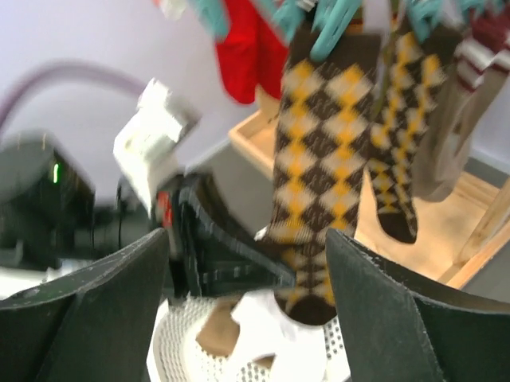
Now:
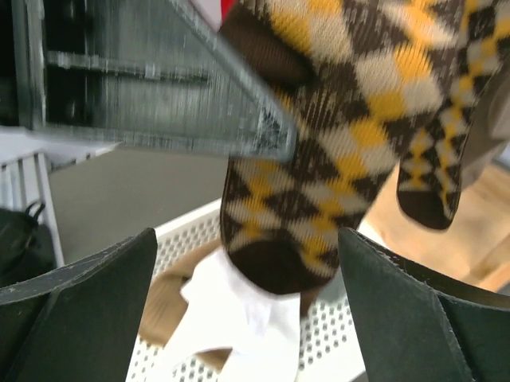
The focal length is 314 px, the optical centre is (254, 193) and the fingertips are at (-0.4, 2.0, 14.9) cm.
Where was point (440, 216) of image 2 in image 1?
[410, 233]
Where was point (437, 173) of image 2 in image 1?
[400, 203]
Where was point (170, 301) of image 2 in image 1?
[225, 324]
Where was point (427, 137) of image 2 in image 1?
[388, 179]
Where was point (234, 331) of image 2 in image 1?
[275, 341]
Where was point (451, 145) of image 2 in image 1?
[403, 189]
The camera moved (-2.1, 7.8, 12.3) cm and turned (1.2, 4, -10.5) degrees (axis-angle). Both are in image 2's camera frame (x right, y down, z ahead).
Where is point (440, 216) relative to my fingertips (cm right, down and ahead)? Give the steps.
In image 1: (410, 233)
Lens distortion: small
With the camera's turn undone = (410, 233) rotated by (-1.2, -4, 10.5) degrees = (374, 263)
Shift in x = 374 − 440 = -66 px
Pixels from centre = 374 − 254 = 120 px
Depth = (focal length × move right − pixels from centre × move ahead) ÷ shift = (314 × (-2.1) − 120 × 12.3) ÷ (-66) = (-659.4 − 1476) ÷ (-66) = -2135.4 ÷ (-66) = 32.4 cm
Right of the camera ≈ 19.4 cm
Down from the camera ≈ 2.4 cm
From the fingertips = (right, down, depth) − fingertips = (19.4, 2.4, 32.4) − (-0.4, 2.0, 14.9) = (19.8, 0.4, 17.5) cm
Between the fingers? no
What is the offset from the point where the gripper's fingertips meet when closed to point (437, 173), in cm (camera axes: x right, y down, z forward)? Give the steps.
In image 1: (400, 203)
Lens distortion: small
With the camera's turn undone = (400, 203) rotated by (-1.2, -4, 10.5) degrees = (370, 233)
Shift in x = 370 − 437 = -67 px
Pixels from centre = 370 − 254 = 116 px
Depth = (focal length × move right − pixels from centre × move ahead) ÷ shift = (314 × (-2.1) − 116 × 12.3) ÷ (-67) = (-659.4 − 1426.8) ÷ (-67) = -2086.2 ÷ (-67) = 31.1 cm
Right of the camera ≈ 18.2 cm
Down from the camera ≈ -2.1 cm
From the fingertips = (right, down, depth) − fingertips = (18.2, -2.1, 31.1) − (-0.4, 2.0, 14.9) = (18.6, -4.1, 16.2) cm
Between the fingers? no
